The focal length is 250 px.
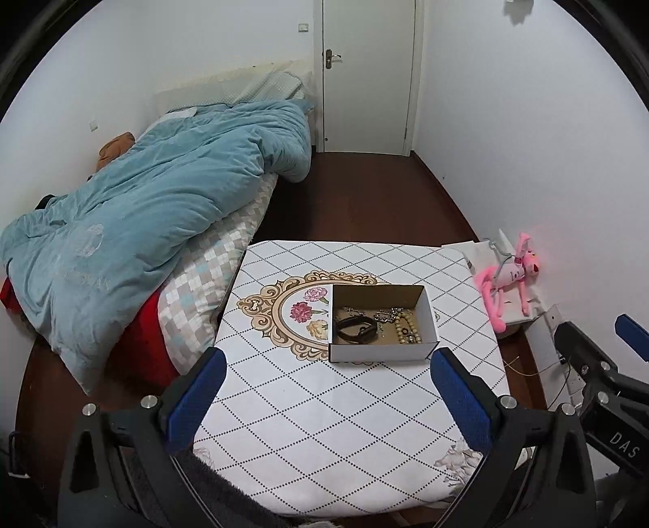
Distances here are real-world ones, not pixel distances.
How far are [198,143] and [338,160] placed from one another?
1452mm

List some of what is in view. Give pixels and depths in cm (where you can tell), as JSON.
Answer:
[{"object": "box", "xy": [381, 353], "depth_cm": 38.4}, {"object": "tablecloth", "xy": [325, 427], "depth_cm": 33.5}, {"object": "matt black band", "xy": [357, 328]}, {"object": "floor", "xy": [365, 195], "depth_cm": 167.6}]

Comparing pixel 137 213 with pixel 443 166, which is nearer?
pixel 137 213

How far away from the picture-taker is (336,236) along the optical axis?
135.8 cm

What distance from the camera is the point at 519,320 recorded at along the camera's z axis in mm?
726

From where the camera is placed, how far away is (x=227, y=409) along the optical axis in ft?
1.137

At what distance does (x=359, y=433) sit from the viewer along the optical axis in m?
0.326

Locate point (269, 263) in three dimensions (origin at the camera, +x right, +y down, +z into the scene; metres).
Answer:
(-0.135, -0.027, 0.578)

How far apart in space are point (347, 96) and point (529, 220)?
1.877 metres

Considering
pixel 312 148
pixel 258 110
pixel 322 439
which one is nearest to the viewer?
pixel 322 439

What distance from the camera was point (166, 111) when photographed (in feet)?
5.396

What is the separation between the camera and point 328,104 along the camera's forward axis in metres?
1.893

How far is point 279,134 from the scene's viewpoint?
109.6 centimetres

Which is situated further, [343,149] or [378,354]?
[343,149]

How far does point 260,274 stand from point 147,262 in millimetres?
257

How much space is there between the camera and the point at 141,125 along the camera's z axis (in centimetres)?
160.5

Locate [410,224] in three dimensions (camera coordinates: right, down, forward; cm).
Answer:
(51.9, -30.7, 144.5)

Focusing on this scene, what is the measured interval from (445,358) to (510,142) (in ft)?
4.099
